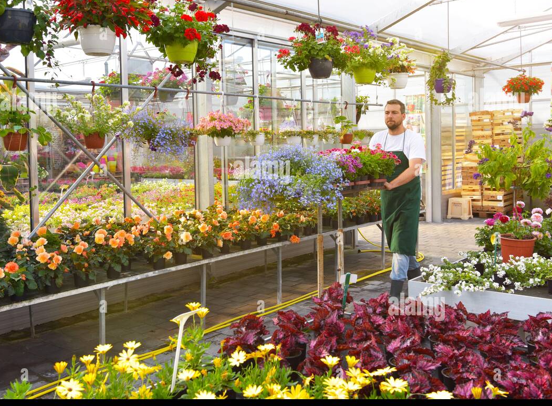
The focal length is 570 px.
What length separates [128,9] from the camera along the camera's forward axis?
12.3 ft

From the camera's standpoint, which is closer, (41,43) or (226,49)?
(41,43)

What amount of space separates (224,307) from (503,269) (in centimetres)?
265

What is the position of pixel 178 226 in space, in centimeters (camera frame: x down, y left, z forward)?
(20, 84, 487)

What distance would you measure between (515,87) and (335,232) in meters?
5.30

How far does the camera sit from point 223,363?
2.14 meters

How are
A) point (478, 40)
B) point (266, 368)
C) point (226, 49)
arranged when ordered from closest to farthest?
point (266, 368), point (226, 49), point (478, 40)

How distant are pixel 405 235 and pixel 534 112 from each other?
8969 mm

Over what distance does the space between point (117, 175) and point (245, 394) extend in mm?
4362

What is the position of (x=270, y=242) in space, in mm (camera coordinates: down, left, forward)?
(382, 52, 5546)

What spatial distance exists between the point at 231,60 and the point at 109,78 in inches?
69.7

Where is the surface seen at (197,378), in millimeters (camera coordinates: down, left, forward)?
(605, 270, 1954)

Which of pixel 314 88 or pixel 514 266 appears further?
pixel 314 88

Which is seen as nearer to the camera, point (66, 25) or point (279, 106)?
point (66, 25)

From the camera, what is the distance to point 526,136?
6.17m

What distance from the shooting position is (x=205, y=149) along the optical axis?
654 cm

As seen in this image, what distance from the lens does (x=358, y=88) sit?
9512 millimetres

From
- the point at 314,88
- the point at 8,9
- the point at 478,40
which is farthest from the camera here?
the point at 478,40

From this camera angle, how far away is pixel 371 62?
582 centimetres

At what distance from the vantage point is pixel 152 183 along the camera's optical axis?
6.00 metres

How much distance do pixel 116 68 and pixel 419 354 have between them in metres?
4.40

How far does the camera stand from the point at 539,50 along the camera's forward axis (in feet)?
38.2

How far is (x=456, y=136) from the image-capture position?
12256mm
